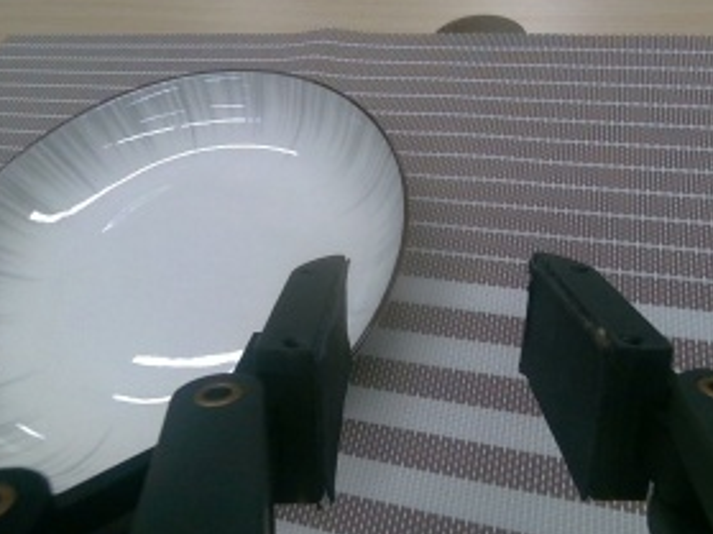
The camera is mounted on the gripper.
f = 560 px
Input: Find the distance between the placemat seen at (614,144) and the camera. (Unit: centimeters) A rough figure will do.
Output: It's 23 cm away.
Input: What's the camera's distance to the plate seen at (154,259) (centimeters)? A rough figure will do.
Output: The depth is 24 cm.
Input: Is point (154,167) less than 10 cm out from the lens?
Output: No.
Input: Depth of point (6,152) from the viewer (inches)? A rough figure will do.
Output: Close to 12 in.
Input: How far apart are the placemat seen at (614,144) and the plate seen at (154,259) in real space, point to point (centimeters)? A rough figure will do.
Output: ~20 cm
